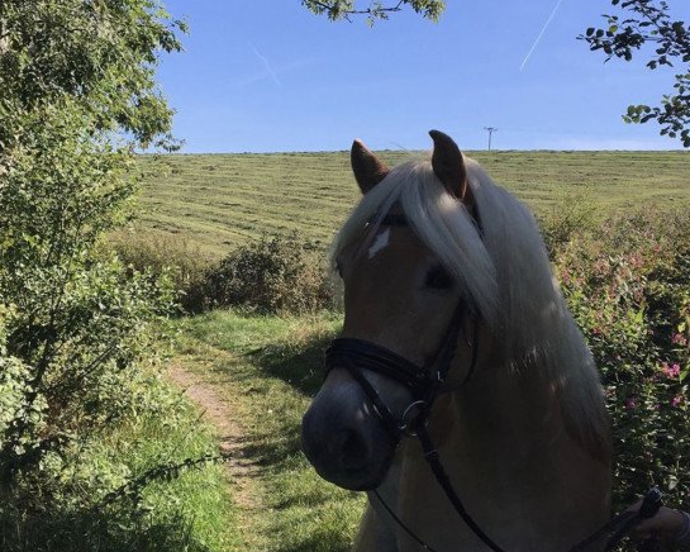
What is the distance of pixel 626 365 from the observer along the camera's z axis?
10.7 feet

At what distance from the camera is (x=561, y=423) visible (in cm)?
200

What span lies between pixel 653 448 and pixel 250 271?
15.1 metres

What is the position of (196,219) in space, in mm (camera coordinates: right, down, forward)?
(-8732, -3324, 36017)

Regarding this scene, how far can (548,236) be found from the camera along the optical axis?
47.7 feet

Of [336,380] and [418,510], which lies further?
[418,510]

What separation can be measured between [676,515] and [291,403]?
7.32 m

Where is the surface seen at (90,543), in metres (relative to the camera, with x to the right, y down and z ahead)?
(-1.67, 1.76, 4.02)

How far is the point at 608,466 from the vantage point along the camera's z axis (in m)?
2.12

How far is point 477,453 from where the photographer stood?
1992mm

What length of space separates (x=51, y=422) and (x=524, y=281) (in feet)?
16.3

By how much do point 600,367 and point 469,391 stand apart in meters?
1.88

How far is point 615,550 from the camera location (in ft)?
10.6

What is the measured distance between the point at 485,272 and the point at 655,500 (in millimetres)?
987

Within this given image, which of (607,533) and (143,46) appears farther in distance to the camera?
(143,46)

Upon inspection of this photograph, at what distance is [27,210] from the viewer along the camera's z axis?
488cm

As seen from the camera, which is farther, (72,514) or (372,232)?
(72,514)

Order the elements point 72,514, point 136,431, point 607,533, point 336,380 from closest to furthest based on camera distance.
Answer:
point 336,380
point 607,533
point 72,514
point 136,431

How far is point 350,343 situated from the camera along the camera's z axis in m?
1.64

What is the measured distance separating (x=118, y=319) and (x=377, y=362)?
3963 millimetres

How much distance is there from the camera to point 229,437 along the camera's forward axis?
25.8 feet

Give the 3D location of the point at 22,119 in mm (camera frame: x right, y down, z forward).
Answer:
(-2792, -1353, 5301)

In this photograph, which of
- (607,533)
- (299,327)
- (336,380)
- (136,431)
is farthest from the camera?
(299,327)
